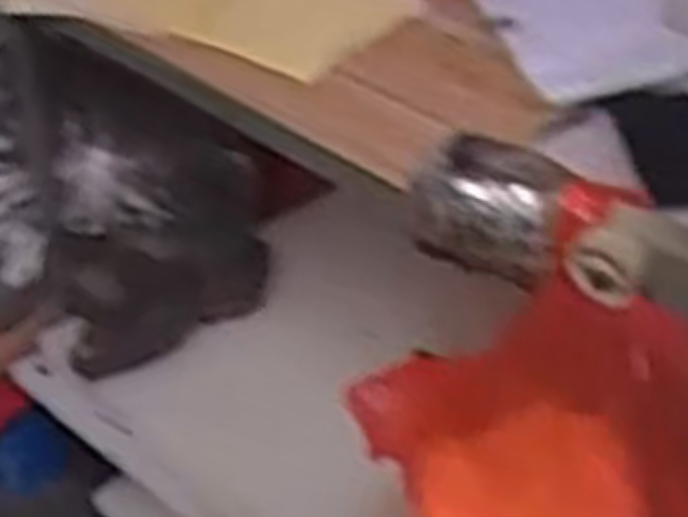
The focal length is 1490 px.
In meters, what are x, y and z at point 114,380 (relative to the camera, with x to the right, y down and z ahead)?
(-0.237, 0.126, 1.544)

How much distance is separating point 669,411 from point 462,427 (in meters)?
0.15

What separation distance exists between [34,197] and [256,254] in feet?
0.96

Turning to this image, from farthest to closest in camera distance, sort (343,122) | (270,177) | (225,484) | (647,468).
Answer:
(270,177) > (225,484) > (343,122) > (647,468)

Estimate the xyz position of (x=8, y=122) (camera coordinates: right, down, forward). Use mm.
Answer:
(-361, -146, 1586)

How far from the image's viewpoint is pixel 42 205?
159.9 cm

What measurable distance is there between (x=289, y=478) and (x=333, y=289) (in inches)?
16.71

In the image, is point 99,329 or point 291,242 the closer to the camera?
point 99,329

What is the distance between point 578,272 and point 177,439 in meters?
0.75

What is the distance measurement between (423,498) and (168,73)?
454 millimetres

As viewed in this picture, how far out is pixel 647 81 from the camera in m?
1.26

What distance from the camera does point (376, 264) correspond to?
69.88 inches

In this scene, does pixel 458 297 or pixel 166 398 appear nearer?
pixel 166 398

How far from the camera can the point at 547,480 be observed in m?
1.05

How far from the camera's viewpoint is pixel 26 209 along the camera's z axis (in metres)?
1.59

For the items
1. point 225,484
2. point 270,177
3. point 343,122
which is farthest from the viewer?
point 270,177

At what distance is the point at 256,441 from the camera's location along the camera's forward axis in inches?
58.31

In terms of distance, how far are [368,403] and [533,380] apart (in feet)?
0.43

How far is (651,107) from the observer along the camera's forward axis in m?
1.25

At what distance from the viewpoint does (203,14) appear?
1.40 metres

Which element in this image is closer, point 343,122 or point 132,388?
point 343,122

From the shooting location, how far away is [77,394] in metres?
1.58

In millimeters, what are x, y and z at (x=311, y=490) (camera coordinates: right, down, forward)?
(-31, 221, 1439)
